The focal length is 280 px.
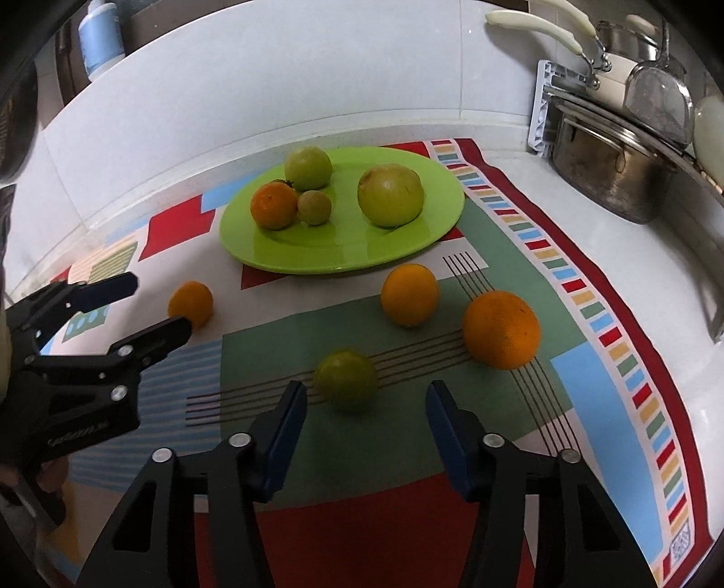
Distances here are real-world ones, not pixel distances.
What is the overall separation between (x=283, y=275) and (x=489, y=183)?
237 millimetres

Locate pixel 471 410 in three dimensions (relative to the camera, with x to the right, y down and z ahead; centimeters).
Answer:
(5.2, 4.9, 12.5)

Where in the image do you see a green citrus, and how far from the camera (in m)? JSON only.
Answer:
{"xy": [346, 379], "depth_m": 0.117}

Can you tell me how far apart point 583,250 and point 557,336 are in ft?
0.378

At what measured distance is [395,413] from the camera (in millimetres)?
129

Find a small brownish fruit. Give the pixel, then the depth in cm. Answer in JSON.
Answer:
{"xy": [313, 207], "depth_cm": 20.5}

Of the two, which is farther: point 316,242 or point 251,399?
point 316,242

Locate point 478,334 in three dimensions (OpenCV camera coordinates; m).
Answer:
(0.053, 0.011, 0.123)

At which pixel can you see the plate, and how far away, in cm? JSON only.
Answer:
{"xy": [344, 253], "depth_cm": 18.1}

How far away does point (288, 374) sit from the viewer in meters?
0.146

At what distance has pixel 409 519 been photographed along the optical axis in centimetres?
9.6

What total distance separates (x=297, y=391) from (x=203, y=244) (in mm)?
211

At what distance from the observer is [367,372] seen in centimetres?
12.0

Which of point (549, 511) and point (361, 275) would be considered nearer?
point (549, 511)

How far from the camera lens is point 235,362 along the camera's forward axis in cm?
15.3

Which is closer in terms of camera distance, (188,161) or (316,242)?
(316,242)

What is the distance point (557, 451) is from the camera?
4.06 inches

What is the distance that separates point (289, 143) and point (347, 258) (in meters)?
0.214

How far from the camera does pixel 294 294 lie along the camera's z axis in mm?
182

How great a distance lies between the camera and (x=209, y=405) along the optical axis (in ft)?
0.445
